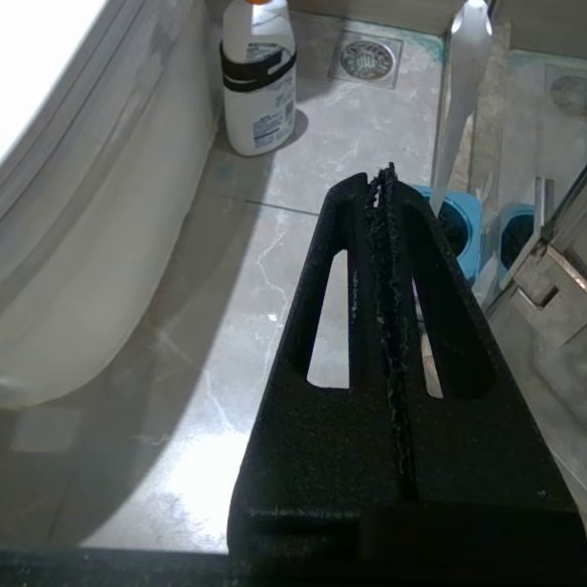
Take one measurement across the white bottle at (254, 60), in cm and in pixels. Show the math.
Actual span ≈ 8.5 cm
Endpoints: (219, 60), (296, 60)
Span in the image = 296 - 219 = 77 px
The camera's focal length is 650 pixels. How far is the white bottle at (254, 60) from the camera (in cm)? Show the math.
Depth = focal length × actual span / span in the image = 650 × 8.5 / 77 = 71.8 cm
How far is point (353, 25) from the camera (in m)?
0.964
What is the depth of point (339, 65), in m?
0.927
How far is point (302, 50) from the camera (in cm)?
93.3
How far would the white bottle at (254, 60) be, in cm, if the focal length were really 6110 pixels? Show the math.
Depth = focal length × actual span / span in the image = 6110 × 8.5 / 77 = 674.5 cm
